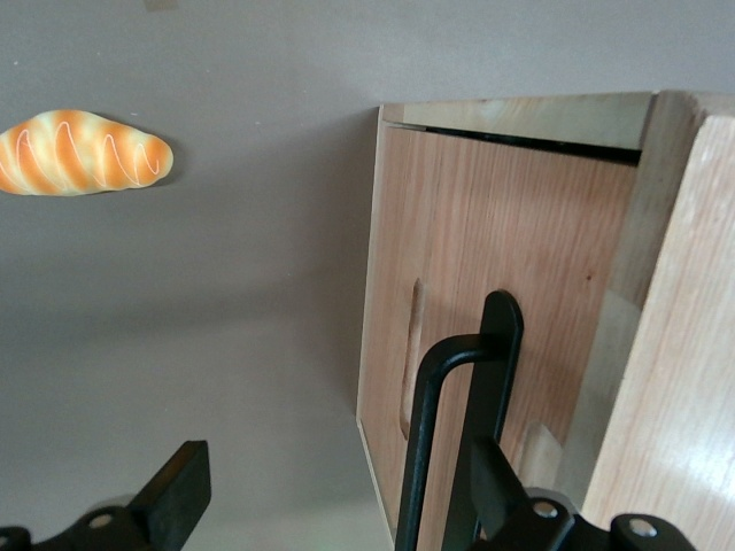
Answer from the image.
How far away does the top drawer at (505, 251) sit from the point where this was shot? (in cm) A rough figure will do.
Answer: 19 cm.
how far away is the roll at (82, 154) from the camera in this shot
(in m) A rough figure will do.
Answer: 0.33 m.
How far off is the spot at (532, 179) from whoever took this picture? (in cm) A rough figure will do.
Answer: 17 cm.
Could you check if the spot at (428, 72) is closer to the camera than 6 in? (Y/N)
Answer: N.
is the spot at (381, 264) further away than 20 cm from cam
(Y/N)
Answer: Y.
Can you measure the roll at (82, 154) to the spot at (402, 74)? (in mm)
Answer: 265 mm.
